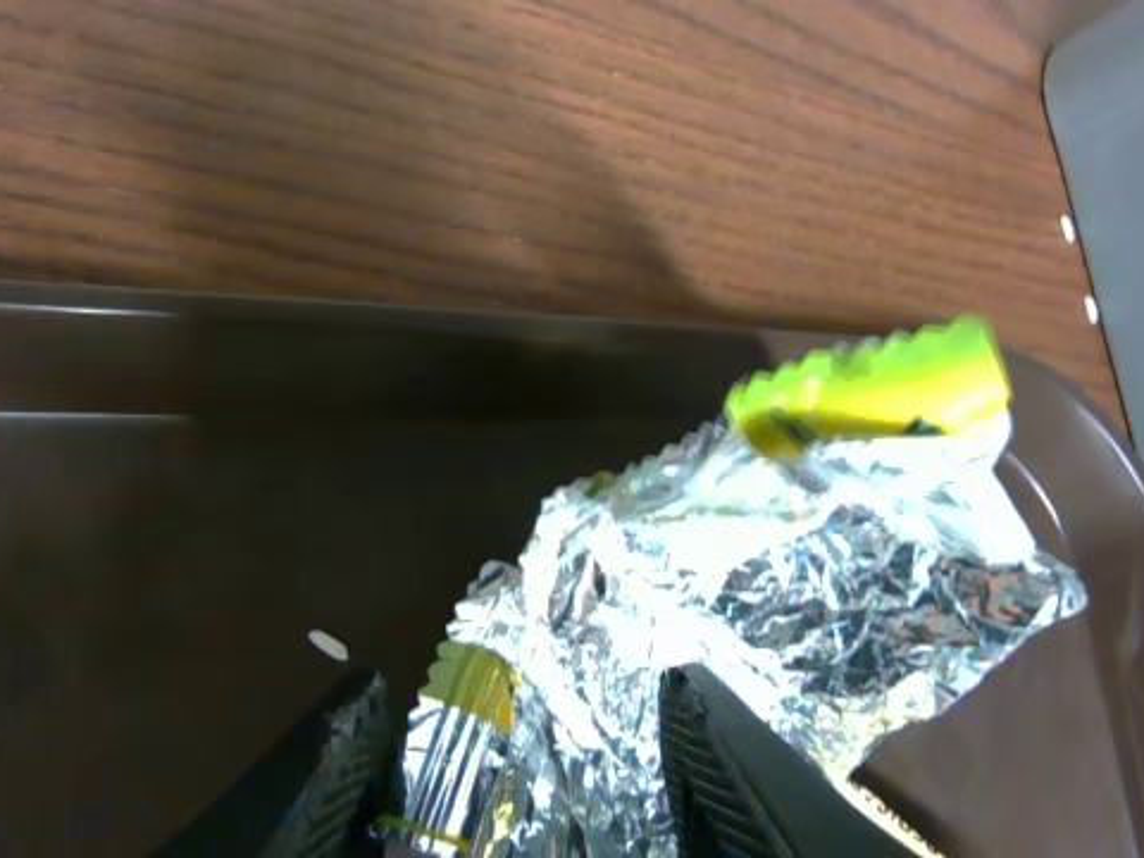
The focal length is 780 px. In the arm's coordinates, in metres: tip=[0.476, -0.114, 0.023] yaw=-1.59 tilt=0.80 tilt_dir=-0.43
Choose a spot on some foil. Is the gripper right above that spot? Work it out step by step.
Foil: pixel (837, 573)
Going straight down, the gripper lands at: (520, 704)
Error right in the picture ≈ 0.038 m
Error up in the picture ≈ 0.017 m
Picture right, in the arm's axes = (cos(yaw), sin(yaw)) = (cos(-1.59), sin(-1.59)) = (-0.019, -1.000)
Picture up, in the arm's axes = (-sin(yaw), cos(yaw)) = (1.000, -0.019)
Move = error right × picture right + error up × picture up = 0.038 × (-0.019, -1.000) + 0.017 × (1.000, -0.019) = (0.016, -0.038) m
Target = tip + move = (0.476, -0.114) + (0.016, -0.038) = (0.492, -0.152) m
Length of the move = √(0.016² + (-0.038)²) = 0.041 m
Lined up (within 0.02 m)? 0.041 ≥ 0.02, so no
